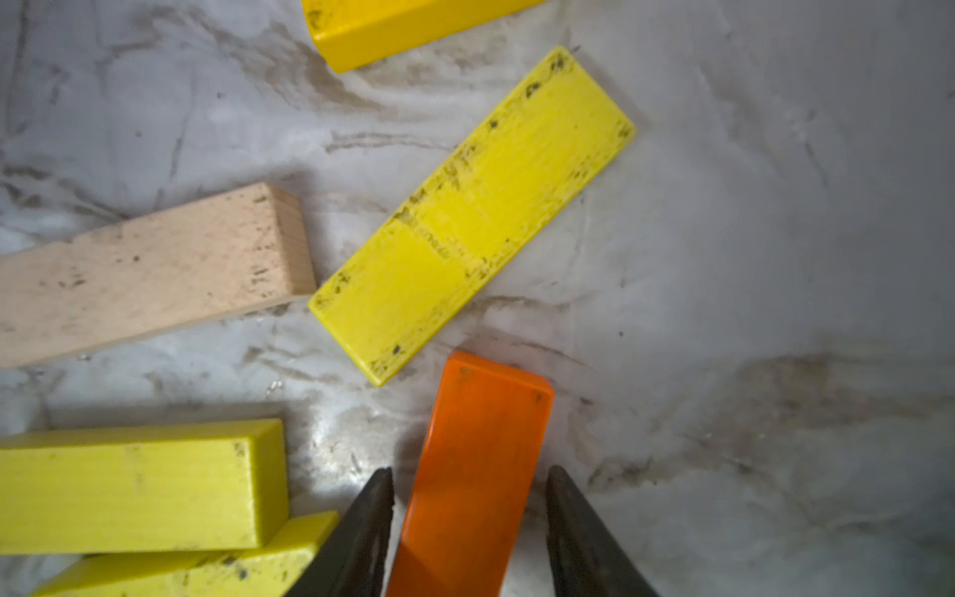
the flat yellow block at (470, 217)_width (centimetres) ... 3
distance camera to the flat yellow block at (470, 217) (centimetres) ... 8
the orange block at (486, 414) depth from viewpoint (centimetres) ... 8
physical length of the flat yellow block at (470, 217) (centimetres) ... 9
